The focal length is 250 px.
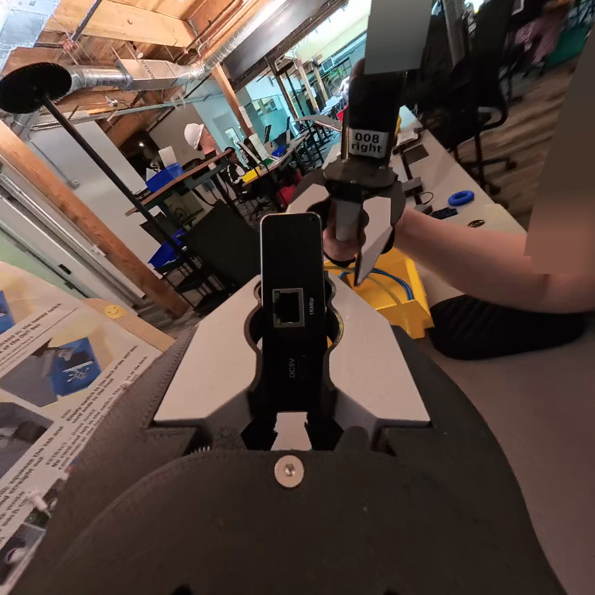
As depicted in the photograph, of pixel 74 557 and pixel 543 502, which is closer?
pixel 74 557

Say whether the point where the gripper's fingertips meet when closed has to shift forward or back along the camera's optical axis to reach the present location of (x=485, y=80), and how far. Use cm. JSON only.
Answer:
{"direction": "forward", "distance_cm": 136.4}

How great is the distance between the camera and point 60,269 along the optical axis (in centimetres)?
322.5

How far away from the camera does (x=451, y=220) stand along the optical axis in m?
0.687

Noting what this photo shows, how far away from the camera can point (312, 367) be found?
0.349 ft

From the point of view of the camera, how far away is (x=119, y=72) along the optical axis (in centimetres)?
351.6

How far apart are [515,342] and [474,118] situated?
1.938 metres

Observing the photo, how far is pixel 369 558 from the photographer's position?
0.130ft

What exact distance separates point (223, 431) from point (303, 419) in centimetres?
41.3

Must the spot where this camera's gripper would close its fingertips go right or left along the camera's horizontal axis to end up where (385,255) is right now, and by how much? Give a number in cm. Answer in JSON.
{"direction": "right", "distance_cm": 19.5}

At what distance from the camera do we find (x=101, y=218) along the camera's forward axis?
432.8cm

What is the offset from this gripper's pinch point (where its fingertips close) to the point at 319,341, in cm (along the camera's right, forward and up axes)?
(1.0, -4.7, -3.3)

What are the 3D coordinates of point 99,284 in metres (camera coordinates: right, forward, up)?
(-2.843, 3.582, 0.185)

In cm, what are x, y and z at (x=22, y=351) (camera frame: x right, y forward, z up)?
(-35.5, 32.1, -7.0)

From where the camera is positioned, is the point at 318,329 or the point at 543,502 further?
the point at 543,502

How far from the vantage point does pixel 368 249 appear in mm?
195

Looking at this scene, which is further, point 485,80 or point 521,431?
point 485,80

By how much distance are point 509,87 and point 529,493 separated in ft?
15.698

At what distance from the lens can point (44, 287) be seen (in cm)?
37.0

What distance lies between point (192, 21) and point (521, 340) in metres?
7.292

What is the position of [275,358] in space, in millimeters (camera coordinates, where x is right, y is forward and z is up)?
(-9, 107, -26)

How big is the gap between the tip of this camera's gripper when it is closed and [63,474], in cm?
38.4

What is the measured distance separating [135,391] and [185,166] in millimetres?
3148

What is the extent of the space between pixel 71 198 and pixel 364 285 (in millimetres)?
3050

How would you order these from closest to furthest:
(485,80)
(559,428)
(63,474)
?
(559,428), (63,474), (485,80)

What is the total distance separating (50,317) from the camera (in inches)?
14.02

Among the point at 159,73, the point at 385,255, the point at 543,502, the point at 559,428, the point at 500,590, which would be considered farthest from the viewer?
the point at 159,73
